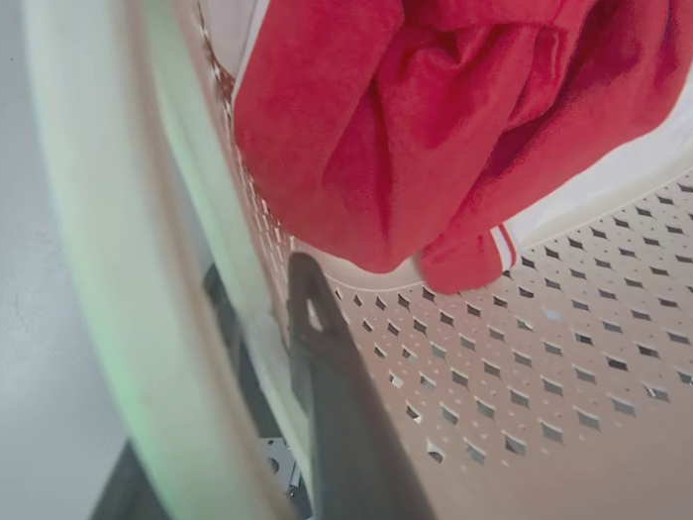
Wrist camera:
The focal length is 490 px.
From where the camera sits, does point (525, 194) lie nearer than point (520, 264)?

Yes.

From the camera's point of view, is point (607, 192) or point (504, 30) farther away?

Point (607, 192).

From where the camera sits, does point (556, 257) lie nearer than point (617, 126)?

No.

